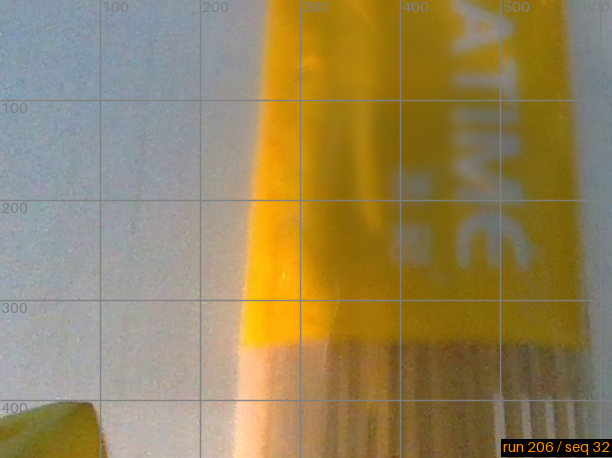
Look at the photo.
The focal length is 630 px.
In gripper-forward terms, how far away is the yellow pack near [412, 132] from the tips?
0.069 meters.
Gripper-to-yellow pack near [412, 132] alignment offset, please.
Right 0.003 meters; up 0.023 meters.
